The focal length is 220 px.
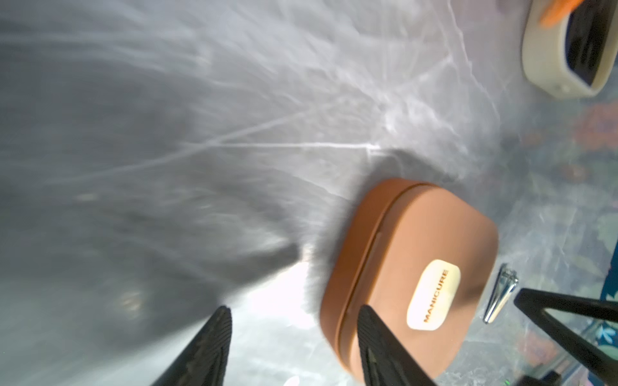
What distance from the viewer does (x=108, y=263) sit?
81 millimetres

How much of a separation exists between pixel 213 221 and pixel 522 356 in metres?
0.428

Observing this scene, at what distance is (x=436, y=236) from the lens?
0.116m

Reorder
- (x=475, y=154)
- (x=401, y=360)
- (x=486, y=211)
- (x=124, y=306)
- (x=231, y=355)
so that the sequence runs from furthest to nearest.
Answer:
(x=486, y=211)
(x=475, y=154)
(x=231, y=355)
(x=124, y=306)
(x=401, y=360)

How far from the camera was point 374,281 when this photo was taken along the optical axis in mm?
103

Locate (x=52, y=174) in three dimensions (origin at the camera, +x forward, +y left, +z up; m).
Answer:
(0.071, 0.081, 0.006)

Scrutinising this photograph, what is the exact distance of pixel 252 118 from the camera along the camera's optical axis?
92 millimetres

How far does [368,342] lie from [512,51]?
0.218 m

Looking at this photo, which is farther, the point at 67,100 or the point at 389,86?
the point at 389,86

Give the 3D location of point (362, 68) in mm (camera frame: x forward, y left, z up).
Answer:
(110, -32, 60)

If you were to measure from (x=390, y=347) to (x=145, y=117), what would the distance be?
11.1 centimetres

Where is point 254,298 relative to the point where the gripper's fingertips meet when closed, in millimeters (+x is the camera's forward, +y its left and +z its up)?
(13, 23, 1)

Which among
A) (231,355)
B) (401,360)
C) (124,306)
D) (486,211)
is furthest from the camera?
(486,211)

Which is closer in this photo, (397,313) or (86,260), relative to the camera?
(86,260)

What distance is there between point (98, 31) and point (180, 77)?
2.5 cm

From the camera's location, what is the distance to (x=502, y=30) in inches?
6.00

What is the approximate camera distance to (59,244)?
7.4 centimetres

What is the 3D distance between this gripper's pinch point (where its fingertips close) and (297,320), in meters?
0.031

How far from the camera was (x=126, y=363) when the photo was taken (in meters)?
0.090

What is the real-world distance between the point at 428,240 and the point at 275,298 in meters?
0.086

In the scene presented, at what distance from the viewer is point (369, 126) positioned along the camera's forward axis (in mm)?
117

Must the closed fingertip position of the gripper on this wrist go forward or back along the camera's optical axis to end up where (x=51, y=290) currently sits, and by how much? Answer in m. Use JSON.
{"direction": "back", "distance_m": 0.019}

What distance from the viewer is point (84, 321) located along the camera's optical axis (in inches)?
3.21

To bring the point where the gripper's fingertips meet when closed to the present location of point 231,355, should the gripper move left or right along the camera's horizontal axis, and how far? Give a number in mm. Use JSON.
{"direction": "left", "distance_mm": 34}

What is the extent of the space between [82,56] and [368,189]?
0.421ft

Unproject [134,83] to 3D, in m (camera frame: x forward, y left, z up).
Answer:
(0.075, 0.057, 0.036)

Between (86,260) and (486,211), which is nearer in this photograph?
(86,260)
